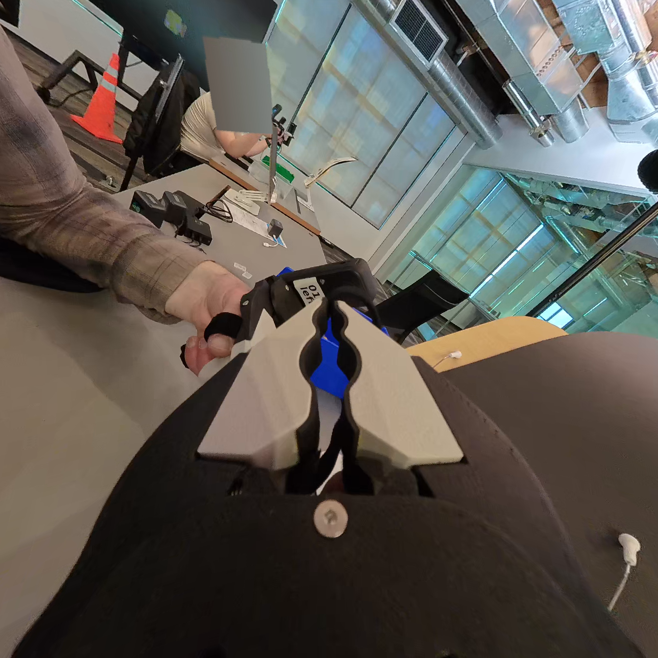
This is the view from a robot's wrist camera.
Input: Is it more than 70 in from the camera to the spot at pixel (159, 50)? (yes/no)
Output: Yes
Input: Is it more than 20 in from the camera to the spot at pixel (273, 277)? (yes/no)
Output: No
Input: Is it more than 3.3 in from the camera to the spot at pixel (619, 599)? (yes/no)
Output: Yes
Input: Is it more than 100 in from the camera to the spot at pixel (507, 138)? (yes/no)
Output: Yes
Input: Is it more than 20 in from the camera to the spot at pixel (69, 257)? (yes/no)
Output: No
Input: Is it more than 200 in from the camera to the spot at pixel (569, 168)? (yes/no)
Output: No
